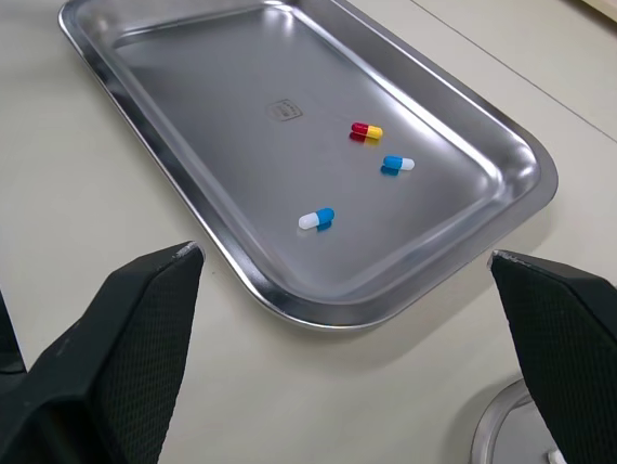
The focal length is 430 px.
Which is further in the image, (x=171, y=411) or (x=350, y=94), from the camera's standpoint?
(x=350, y=94)

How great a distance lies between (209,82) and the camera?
0.954 ft

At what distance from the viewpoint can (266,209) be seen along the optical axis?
0.751 feet

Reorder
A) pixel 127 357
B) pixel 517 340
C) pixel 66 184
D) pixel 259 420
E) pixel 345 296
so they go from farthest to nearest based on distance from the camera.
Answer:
pixel 66 184 > pixel 345 296 > pixel 259 420 > pixel 517 340 > pixel 127 357

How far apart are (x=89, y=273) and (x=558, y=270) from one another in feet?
0.623

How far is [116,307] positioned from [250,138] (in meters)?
0.207

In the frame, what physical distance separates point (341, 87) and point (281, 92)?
0.046 metres

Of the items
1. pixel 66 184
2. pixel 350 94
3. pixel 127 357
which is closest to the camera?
pixel 127 357

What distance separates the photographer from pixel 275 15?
359 millimetres

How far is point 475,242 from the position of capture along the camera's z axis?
0.670 feet

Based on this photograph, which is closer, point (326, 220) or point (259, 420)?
point (259, 420)

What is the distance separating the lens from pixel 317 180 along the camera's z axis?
24.9cm

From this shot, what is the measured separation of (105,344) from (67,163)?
0.211m

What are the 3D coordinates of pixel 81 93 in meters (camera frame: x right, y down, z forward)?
(-0.146, -0.089, 0.271)

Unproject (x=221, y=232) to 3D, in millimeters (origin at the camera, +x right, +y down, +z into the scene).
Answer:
(-38, 0, 187)

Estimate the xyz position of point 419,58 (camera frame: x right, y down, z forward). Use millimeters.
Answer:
(80, -125, 300)

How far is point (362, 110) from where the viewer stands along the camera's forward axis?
296 millimetres

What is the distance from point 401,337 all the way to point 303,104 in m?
0.173

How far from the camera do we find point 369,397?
175 mm

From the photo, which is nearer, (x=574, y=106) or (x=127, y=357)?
(x=127, y=357)

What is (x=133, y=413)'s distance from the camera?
0.064 m

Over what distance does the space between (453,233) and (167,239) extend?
0.155 metres

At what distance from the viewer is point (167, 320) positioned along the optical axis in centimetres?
7.8
